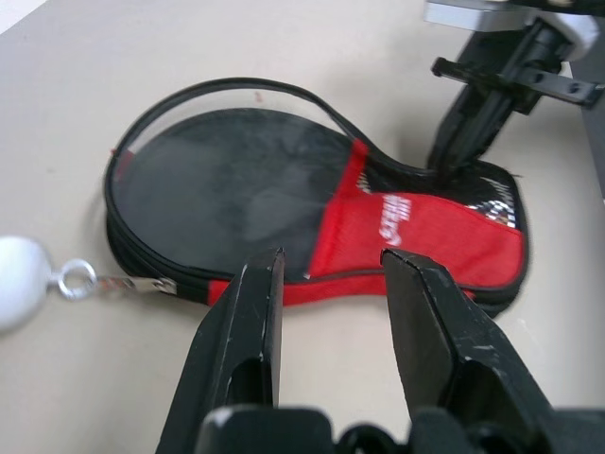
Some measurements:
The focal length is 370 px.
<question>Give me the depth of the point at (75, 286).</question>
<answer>212 mm</answer>
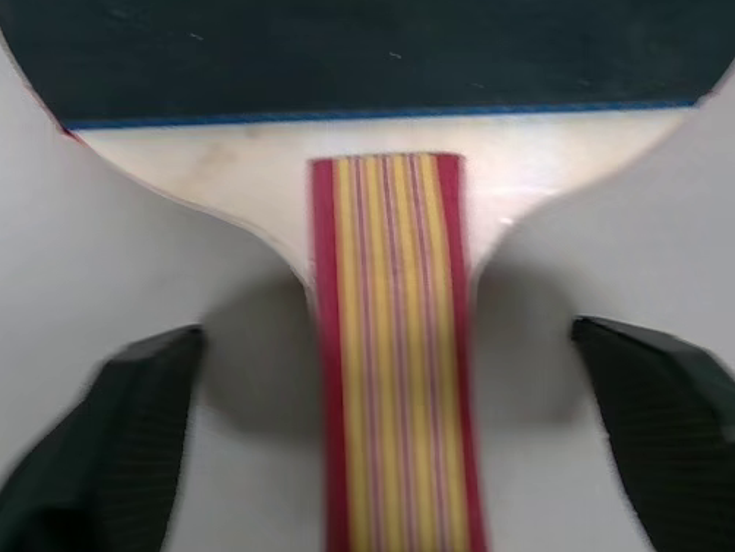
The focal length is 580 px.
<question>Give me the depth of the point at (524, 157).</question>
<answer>103 mm</answer>
